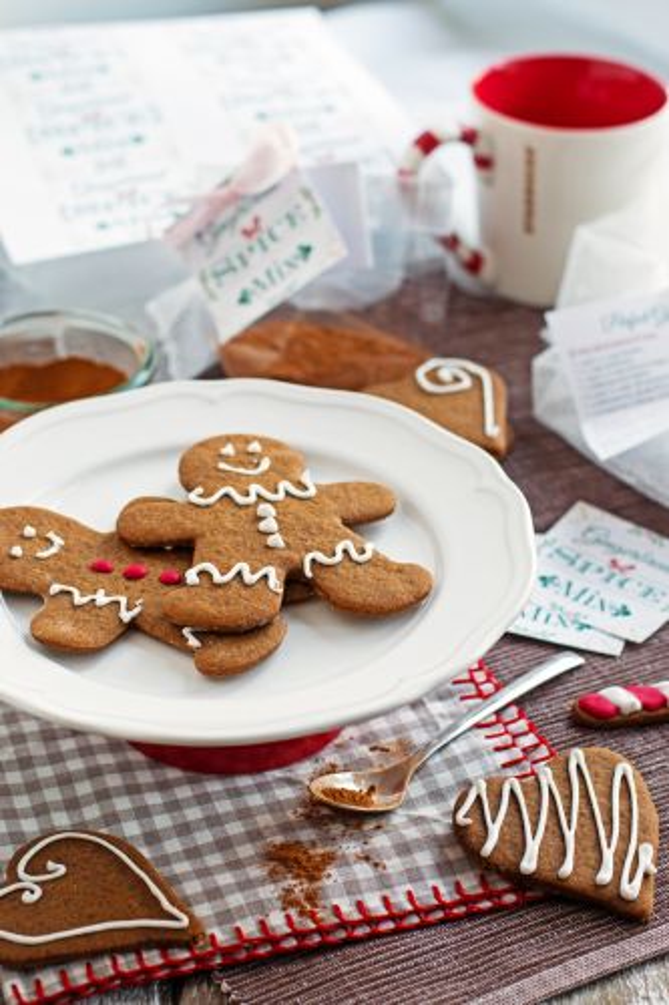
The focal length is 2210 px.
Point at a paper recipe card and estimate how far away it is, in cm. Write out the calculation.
Pixel: (264, 252)
Edges: (207, 300), (320, 202)
Apparent size = sqrt((320 - 207)^2 + (300 - 202)^2) = 150 px
Physical size ≈ 6.0 cm
Depth = focal length * physical size / apparent size = 2210 * 6.0 / 150 = 88.4 cm
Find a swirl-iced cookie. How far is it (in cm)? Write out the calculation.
Pixel: (457, 400)
Edges: (372, 384), (509, 425)
Apparent size = sqrt((509 - 372)^2 + (425 - 384)^2) = 143 px
Physical size ≈ 5.4 cm
Depth = focal length * physical size / apparent size = 2210 * 5.4 / 143 = 83.5 cm
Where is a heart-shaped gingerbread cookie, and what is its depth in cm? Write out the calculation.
Pixel: (569, 829)
Edges: (457, 802), (655, 851)
Apparent size = sqrt((655 - 457)^2 + (851 - 802)^2) = 204 px
Physical size ≈ 6.1 cm
Depth = focal length * physical size / apparent size = 2210 * 6.1 / 204 = 66.1 cm
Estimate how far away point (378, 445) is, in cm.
75.2
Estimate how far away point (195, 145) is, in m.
0.98
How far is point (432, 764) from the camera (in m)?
0.70
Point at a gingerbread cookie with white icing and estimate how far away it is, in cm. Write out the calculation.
Pixel: (268, 535)
Edges: (123, 511), (428, 575)
Apparent size = sqrt((428 - 123)^2 + (575 - 511)^2) = 312 px
Physical size ≈ 9.8 cm
Depth = focal length * physical size / apparent size = 2210 * 9.8 / 312 = 69.4 cm
